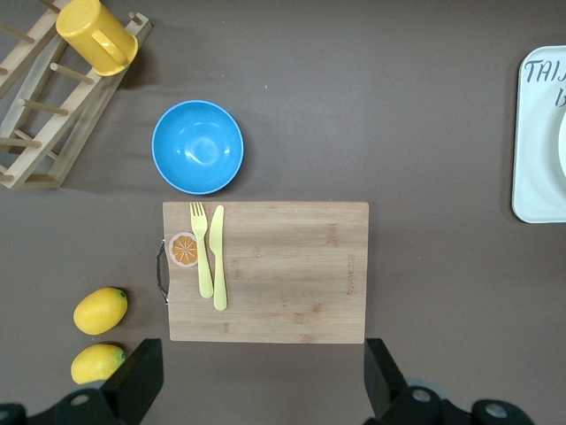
Q1. The orange @ (x=183, y=243): left or right of the hand?
A1. Left.

Q2. How far in the gripper's pointing direction does the orange @ (x=183, y=243) lie beyond the fingertips?
A2. 38.4 centimetres.

Q3. Give the horizontal offset in the image from the fingertips to the wooden cutting board @ (x=295, y=256).
A3. Right by 2.5 centimetres.

Q4. What's the forward offset of the wooden cutting board @ (x=295, y=256) from the fingertips along the tool axis?
A4. 38.2 centimetres.

